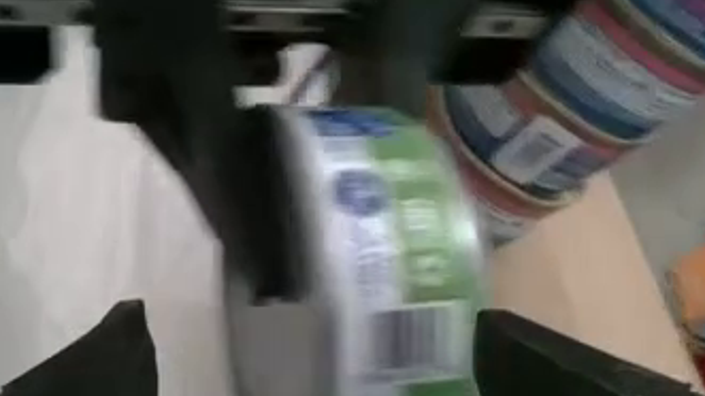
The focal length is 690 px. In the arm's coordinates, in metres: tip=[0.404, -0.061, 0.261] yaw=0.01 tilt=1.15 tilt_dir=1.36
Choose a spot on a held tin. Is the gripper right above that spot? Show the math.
Held tin: at (373, 290)
Going straight down, the gripper lands: below the picture
Error right in the picture: about 0.008 m
Error up in the picture: about 0.010 m
Picture right, in the arm's axes = (cos(yaw), sin(yaw)) = (cos(0.01), sin(0.01)) = (1.000, 0.010)
Picture up, in the arm's axes = (-sin(yaw), cos(yaw)) = (-0.010, 1.000)
Move = error right * picture right + error up * picture up = 0.008 * (1.000, 0.010) + 0.010 * (-0.010, 1.000) = (0.008, 0.010) m
Goal = tip + move = (0.404, -0.061) + (0.008, 0.010) = (0.412, -0.051) m
Length of the move = sqrt(0.008^2 + 0.010^2) = 0.013 m
Lined up (within 0.02 m)? 0.013 < 0.02, so yes
